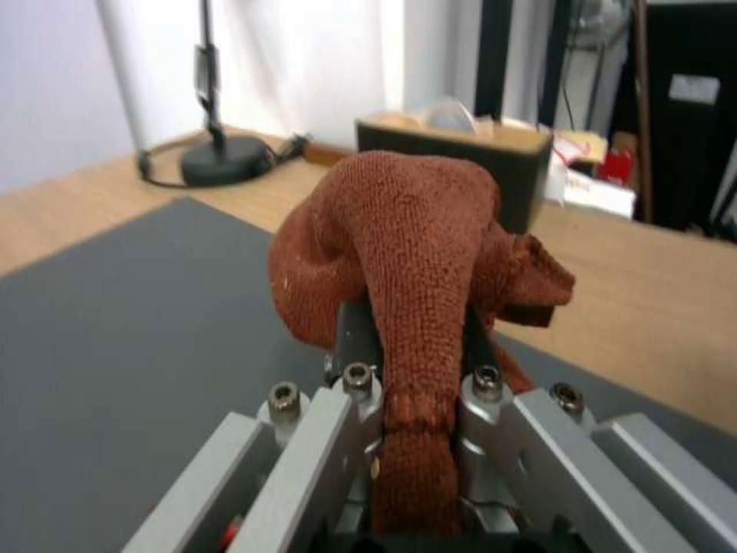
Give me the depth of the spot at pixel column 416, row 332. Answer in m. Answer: 0.097 m
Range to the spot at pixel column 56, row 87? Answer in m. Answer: 0.914 m
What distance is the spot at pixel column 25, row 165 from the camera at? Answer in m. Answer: 0.901 m
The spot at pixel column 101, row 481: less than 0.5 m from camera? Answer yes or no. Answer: yes
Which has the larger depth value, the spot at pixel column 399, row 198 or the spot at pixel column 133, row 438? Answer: the spot at pixel column 133, row 438
